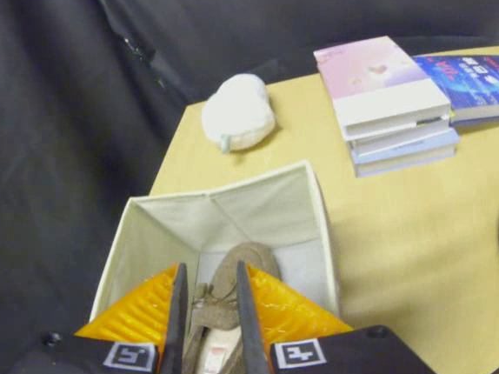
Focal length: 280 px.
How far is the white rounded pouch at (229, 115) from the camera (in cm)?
49.0
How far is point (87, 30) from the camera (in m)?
0.602
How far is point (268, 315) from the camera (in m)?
0.093
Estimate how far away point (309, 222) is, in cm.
29.3
